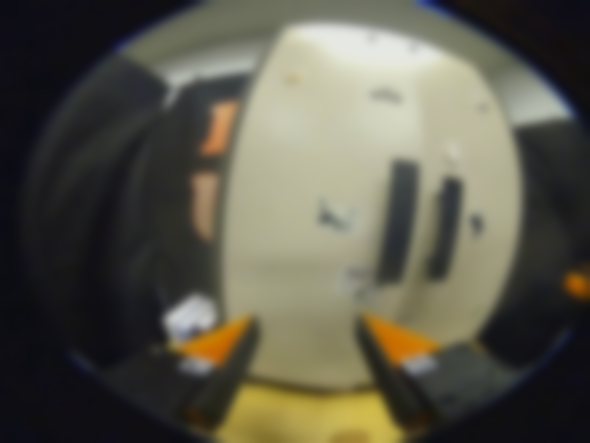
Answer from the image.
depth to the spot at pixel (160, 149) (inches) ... 28.3
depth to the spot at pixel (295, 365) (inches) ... 10.4
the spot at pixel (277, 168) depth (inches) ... 9.4
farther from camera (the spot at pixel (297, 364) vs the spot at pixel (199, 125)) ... spot at pixel (199, 125)
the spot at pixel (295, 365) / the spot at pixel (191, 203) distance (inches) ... 29.5
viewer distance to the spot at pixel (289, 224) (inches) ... 9.5
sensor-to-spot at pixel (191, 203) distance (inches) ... 29.2
